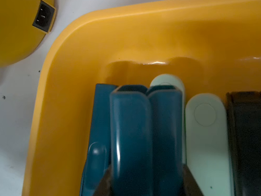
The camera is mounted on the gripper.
Query: how much sideways and how much vertical for the gripper to target the teal pruning pliers at (142,135)
Answer in a sentence.
Result: Go 3 mm left and 37 mm up.
